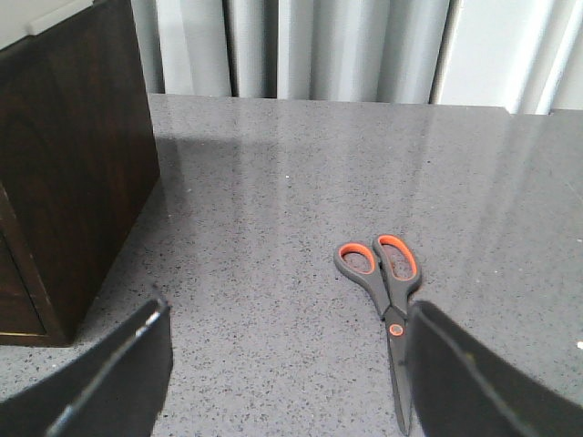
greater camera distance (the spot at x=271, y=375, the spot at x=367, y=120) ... The spot at x=367, y=120
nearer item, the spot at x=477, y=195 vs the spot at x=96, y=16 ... The spot at x=96, y=16
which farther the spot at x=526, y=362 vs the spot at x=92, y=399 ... The spot at x=526, y=362
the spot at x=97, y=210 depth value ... 37.3cm
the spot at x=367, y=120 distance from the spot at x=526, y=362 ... 42.7cm
